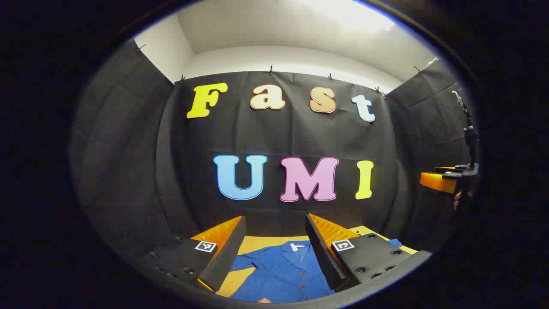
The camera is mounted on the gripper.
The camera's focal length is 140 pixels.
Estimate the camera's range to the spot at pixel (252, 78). 0.849 meters
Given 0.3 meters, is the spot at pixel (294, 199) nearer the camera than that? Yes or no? No
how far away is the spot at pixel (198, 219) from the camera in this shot 0.784 meters
